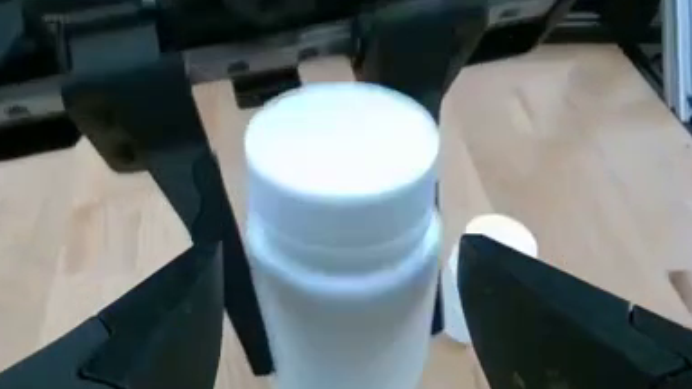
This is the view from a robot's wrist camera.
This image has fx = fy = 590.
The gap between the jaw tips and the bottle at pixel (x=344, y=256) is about 1.1 cm.
